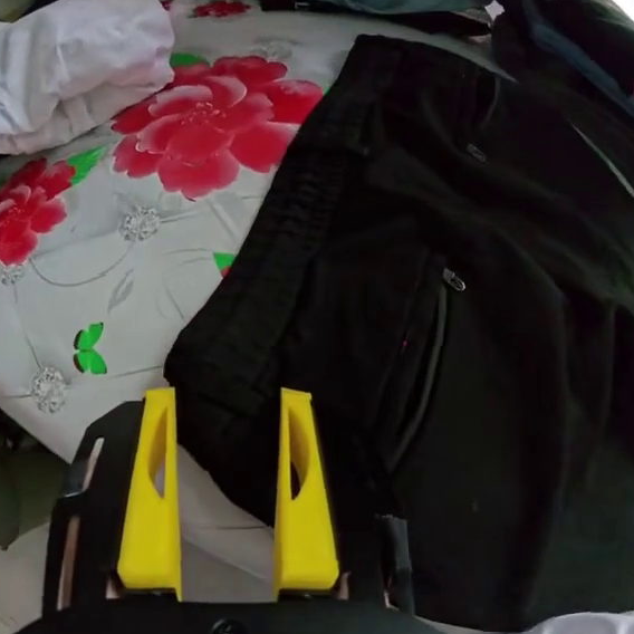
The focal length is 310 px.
Calculate the distance from the surface at (285, 167) to the flower-printed bed located at (65, 238). Answer in centimeters.

18.7 centimetres.

What's the z-distance of the surface at (159, 202) from the camera? Answer in centimeters.

22.3 centimetres.

